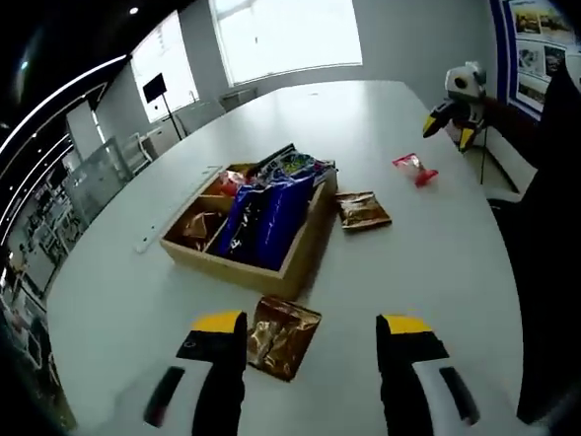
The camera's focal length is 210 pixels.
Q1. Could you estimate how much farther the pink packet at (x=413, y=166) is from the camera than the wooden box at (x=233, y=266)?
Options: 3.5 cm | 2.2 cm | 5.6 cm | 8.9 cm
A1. 8.9 cm

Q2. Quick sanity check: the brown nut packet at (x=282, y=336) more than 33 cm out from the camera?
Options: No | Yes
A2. No

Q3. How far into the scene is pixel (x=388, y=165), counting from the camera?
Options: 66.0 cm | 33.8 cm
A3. 33.8 cm

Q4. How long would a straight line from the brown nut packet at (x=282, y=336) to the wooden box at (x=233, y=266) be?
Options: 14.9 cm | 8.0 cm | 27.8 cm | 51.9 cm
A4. 8.0 cm

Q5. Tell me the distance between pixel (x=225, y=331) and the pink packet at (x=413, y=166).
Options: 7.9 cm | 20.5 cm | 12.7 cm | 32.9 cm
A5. 32.9 cm

